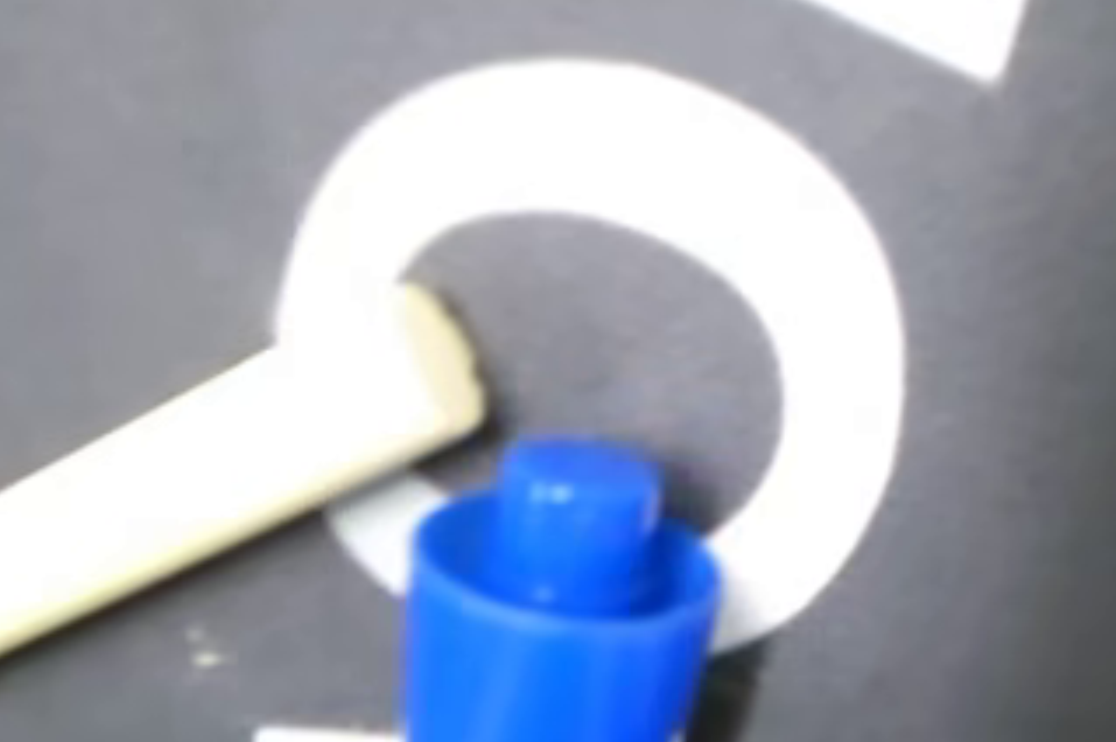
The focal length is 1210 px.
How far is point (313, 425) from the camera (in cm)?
7.1
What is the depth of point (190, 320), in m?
0.08
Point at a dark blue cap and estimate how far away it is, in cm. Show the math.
Pixel: (564, 603)
Opposite edges: (408, 670), (688, 712)
Size in the image = √((688 − 408)² + (712 − 670)²) = 283 px
Real size ≈ 1.6 cm
Distance from the camera = focal length × real size / size in the image = 1210 × 1.6 / 283 = 6.8 cm
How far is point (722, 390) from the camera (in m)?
0.07
